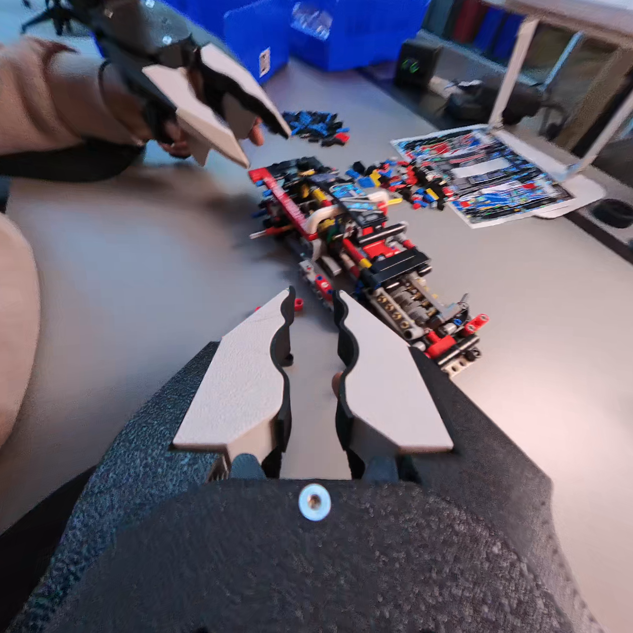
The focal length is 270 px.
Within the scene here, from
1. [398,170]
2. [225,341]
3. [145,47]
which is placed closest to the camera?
[225,341]

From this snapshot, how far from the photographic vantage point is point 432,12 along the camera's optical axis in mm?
3870

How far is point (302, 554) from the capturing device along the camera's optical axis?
4.3 cm

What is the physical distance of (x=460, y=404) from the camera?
0.073 m

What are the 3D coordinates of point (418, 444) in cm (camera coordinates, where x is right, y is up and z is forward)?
(2.4, -3.1, 6.3)

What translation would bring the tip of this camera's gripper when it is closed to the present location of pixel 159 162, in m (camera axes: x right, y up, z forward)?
(-0.190, 0.171, 0.168)

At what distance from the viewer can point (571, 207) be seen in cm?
34.1

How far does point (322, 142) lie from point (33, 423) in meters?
0.418

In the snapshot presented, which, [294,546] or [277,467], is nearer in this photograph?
[294,546]

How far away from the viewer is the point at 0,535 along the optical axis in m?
0.121

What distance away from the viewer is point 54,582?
4.3cm

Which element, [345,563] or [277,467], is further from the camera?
[277,467]

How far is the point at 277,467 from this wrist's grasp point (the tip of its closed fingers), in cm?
10.7

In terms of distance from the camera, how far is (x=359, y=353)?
9.1 centimetres

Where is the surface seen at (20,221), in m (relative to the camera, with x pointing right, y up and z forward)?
(-0.275, 0.089, 0.247)

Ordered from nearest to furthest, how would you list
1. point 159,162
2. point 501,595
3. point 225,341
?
point 501,595
point 225,341
point 159,162

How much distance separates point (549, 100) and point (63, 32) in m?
2.905

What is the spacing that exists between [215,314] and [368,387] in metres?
0.167

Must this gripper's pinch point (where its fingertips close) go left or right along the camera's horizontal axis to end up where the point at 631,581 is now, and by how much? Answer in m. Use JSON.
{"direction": "right", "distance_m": 0.171}

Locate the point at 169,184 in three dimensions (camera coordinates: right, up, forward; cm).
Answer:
(-16.4, 14.8, 29.8)

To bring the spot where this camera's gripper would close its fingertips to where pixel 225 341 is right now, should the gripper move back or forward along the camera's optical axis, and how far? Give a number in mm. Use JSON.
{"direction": "back", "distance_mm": 57}

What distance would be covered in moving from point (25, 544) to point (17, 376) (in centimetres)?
10.7

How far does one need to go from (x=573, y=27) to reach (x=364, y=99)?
0.301m

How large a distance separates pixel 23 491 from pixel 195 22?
78.7 cm

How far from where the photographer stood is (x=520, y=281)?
0.867 feet

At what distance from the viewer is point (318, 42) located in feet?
1.703
